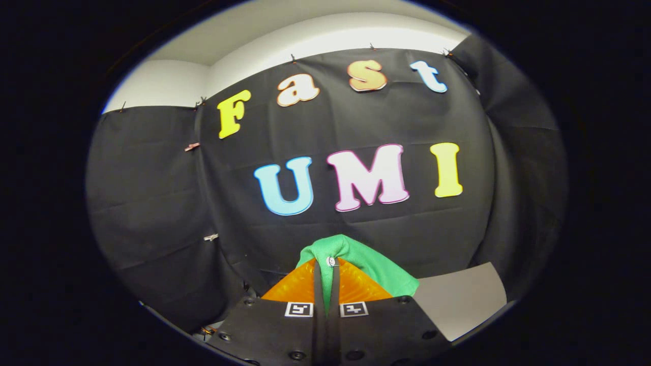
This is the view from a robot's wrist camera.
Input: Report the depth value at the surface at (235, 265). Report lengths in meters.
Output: 0.964 m
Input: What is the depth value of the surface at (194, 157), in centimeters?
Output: 87.1 cm
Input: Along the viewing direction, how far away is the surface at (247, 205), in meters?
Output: 0.885 m
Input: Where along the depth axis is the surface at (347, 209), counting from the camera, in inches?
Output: 31.1 in
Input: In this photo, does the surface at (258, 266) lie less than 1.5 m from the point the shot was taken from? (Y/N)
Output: Y
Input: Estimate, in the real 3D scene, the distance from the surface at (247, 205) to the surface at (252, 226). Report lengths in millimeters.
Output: 149 mm
